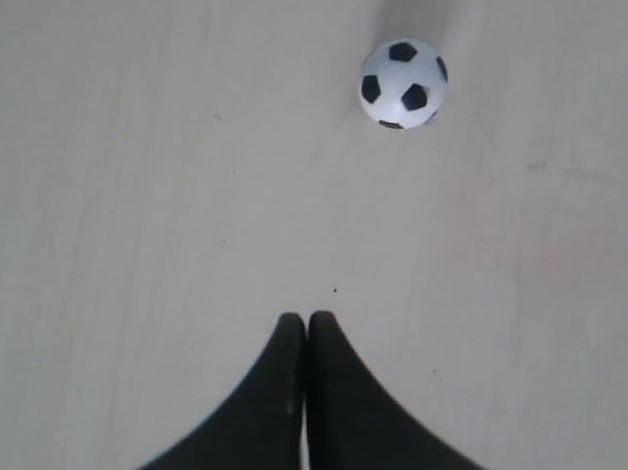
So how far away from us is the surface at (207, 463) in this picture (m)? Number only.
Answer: 0.062
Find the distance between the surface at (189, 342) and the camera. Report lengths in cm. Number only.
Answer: 22.6
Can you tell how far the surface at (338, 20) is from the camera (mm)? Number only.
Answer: 212
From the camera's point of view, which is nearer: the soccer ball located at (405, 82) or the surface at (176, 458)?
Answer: surface at (176, 458)
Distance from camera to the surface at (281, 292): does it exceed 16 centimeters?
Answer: yes
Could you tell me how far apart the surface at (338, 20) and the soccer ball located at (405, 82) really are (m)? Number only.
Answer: 0.052
